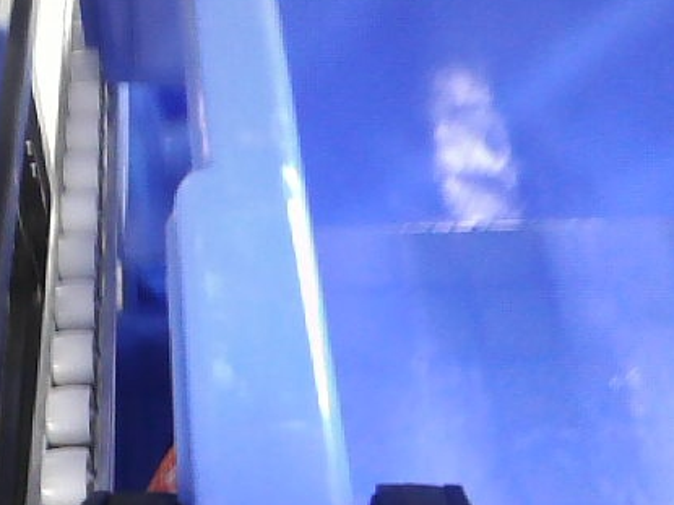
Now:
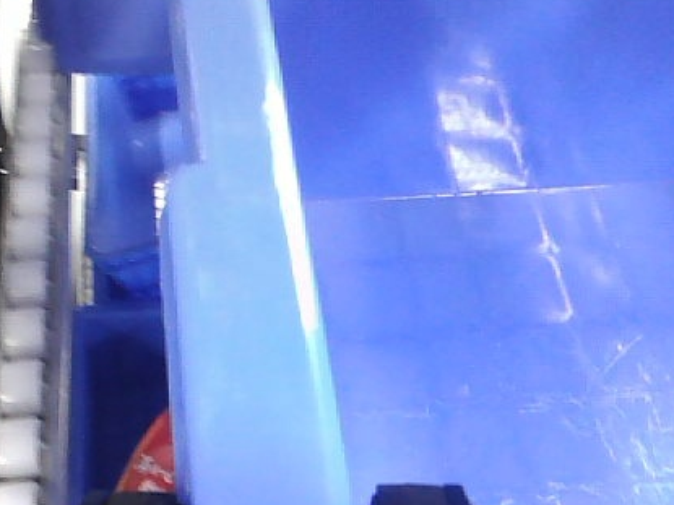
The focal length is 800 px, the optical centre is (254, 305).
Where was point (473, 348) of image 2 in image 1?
[531, 372]
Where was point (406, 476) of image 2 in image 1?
hidden
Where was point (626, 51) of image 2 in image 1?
out of view
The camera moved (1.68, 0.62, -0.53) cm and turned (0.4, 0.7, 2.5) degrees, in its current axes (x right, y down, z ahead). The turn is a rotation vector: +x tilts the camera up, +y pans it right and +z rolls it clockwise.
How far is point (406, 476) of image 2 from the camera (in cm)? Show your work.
In image 1: hidden, so can't triangulate
Depth by eye ≈ 26.8 cm
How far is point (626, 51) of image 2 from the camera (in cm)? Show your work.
In image 1: out of view, so can't triangulate
Depth by eye ≈ 28.7 cm
